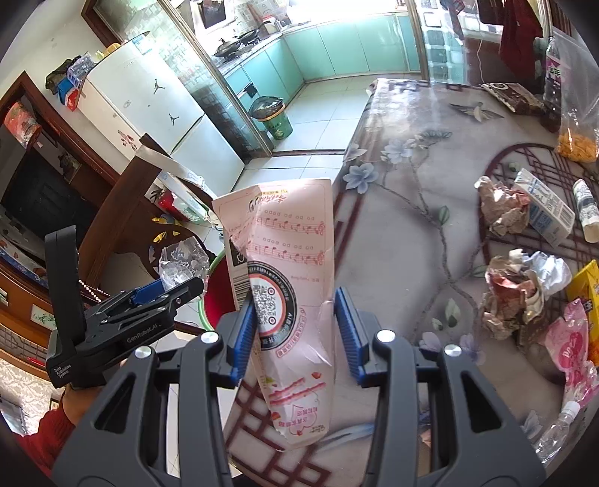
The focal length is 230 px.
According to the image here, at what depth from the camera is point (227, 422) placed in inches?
9.16

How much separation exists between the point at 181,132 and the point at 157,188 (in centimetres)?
64.0

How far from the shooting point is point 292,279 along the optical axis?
0.112 m

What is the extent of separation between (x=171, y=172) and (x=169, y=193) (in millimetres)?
1353

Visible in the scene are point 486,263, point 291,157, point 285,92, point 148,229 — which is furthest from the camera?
point 285,92

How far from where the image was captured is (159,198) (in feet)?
5.394

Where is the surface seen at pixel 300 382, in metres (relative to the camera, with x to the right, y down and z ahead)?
(0.001, 0.079, 0.105)

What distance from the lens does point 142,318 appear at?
129mm

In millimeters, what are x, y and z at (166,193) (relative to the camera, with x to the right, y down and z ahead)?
(-1068, -334, 1633)

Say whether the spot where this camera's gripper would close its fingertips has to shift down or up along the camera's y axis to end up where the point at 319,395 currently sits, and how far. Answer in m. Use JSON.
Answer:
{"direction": "down", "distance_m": 0.054}

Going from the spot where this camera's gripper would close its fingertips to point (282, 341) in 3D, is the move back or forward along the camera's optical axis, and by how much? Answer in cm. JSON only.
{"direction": "back", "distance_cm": 2.3}

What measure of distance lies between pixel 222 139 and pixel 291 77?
130.1cm

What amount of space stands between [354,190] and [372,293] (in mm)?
166

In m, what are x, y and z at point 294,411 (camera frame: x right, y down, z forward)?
(-0.003, 0.102, 0.104)

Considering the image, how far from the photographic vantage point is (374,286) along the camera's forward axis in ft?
0.876

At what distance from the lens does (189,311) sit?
1.340 m

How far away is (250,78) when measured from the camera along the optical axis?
5.612ft

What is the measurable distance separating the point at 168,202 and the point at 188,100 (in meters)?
0.804

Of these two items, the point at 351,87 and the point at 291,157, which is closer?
the point at 291,157

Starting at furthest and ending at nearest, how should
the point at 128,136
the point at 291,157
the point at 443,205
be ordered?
the point at 291,157 > the point at 128,136 > the point at 443,205

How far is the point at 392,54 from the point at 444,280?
2470mm

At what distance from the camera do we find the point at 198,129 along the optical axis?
4.614ft

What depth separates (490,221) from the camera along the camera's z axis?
21.4 cm

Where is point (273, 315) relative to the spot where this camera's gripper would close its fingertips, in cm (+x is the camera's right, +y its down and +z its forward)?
(-1.4, 0.3, -2.1)

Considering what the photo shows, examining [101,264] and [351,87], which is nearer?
[101,264]

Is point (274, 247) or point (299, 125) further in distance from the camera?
point (299, 125)

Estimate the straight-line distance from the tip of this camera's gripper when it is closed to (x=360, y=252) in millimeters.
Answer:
187
